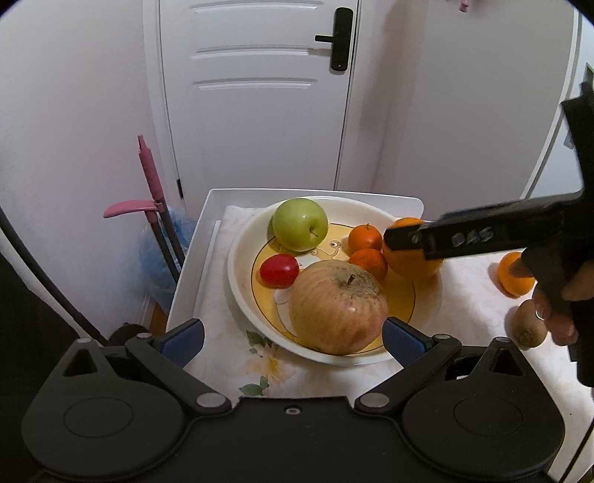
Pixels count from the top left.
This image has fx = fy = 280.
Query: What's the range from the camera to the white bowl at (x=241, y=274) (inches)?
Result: 9.4 in
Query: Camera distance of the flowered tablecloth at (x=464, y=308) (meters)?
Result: 0.253 m
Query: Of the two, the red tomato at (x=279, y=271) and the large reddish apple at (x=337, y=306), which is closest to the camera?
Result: the large reddish apple
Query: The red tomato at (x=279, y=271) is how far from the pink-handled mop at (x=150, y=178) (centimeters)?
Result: 28.9 cm
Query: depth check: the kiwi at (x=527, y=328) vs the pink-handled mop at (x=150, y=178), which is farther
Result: the pink-handled mop
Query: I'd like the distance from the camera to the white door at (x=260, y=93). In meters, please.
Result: 0.957 m
